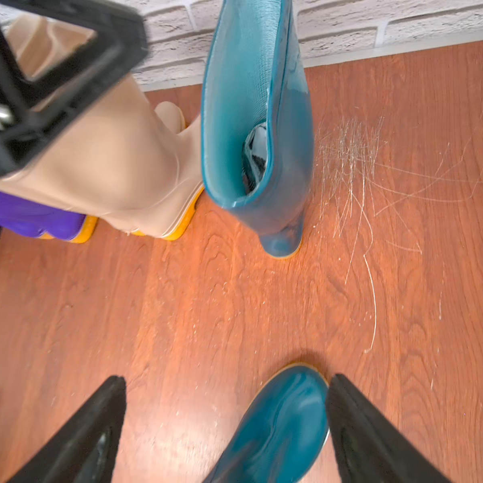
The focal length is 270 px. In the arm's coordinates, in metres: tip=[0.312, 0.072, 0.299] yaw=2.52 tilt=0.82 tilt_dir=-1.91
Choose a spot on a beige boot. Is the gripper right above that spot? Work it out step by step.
Beige boot: pixel (118, 170)
Spot straight below the gripper: (290, 349)
Gap right in the picture ≈ -0.164 m
Gap up in the picture ≈ 0.177 m
Picture right, in the arm's axes = (cos(yaw), sin(yaw)) = (cos(2.52), sin(2.52)) = (-0.813, 0.582)
Picture up, in the arm's axes = (-sin(yaw), cos(yaw)) = (-0.582, -0.813)
Move = gap right × picture right + gap up × picture up = -0.164 × (-0.813, 0.582) + 0.177 × (-0.582, -0.813) = (0.030, -0.239) m
Goal = tip + move = (0.312, 0.072) + (0.030, -0.239) = (0.342, -0.167) m
Length of the move = √(0.030² + (-0.239)²) = 0.241 m
Lined up (within 0.02 m)? 0.241 ≥ 0.02, so no
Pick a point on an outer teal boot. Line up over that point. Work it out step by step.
Outer teal boot: pixel (273, 448)
Spot straight below the gripper: (290, 349)
Gap right in the picture ≈ -0.021 m
Gap up in the picture ≈ -0.095 m
Picture right, in the arm's axes = (cos(yaw), sin(yaw)) = (cos(2.52), sin(2.52)) = (-0.813, 0.582)
Picture up, in the arm's axes = (-sin(yaw), cos(yaw)) = (-0.582, -0.813)
Move = gap right × picture right + gap up × picture up = -0.021 × (-0.813, 0.582) + (-0.095) × (-0.582, -0.813) = (0.072, 0.065) m
Goal = tip + move = (0.312, 0.072) + (0.072, 0.065) = (0.384, 0.137) m
Length of the move = √(0.072² + 0.065²) = 0.097 m
Lined up to begin with (within 0.02 m)? 0.097 ≥ 0.02, so no
